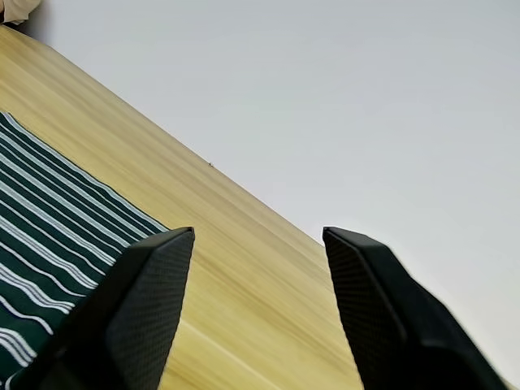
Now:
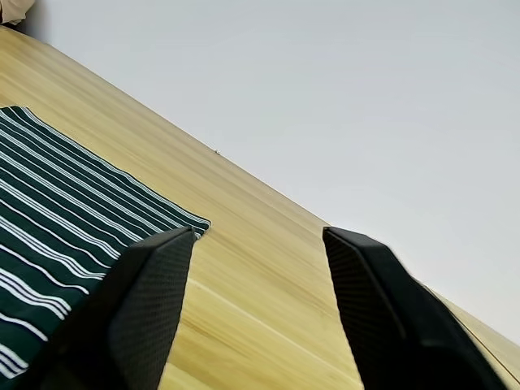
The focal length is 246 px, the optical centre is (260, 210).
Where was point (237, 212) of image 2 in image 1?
[226, 231]
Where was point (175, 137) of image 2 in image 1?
[168, 148]
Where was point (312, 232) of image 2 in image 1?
[304, 255]
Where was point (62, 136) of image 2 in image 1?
[43, 145]
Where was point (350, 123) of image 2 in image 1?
[348, 144]
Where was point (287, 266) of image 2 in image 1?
[273, 293]
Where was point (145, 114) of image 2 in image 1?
[140, 122]
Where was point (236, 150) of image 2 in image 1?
[232, 164]
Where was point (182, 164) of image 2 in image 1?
[172, 177]
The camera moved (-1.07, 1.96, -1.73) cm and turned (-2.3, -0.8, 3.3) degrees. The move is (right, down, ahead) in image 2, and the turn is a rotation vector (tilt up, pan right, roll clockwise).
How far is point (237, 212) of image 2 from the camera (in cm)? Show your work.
Same point in image 1: (226, 231)
Lens distortion: small
With the camera's turn undone = (226, 231) rotated by (2.3, 0.8, -3.3) degrees = (231, 223)
Shift in y = 223 − 212 = 11 px
Pixels from centre = 223 − 210 = 13 px
Depth = (focal length × move down − pixels from centre × move ahead) ÷ shift = (246 × 1.96 − 13 × (-1.73)) ÷ 11 = (482.16 − (-22.49)) ÷ 11 = 504.65 ÷ 11 = 45.9 cm
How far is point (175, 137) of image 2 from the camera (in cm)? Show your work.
Same point in image 1: (168, 148)
Lens distortion: small
With the camera's turn undone = (168, 148) rotated by (2.3, 0.8, -3.3) degrees = (167, 143)
Shift in x = 167 − 175 = -8 px, too small to triangulate
Depth by eye ≈ 61.5 cm
